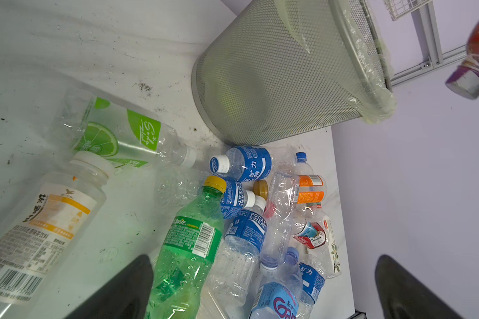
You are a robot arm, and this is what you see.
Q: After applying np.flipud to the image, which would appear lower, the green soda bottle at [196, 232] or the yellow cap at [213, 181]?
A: The yellow cap
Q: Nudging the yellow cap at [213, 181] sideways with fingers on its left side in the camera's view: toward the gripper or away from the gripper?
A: Toward the gripper
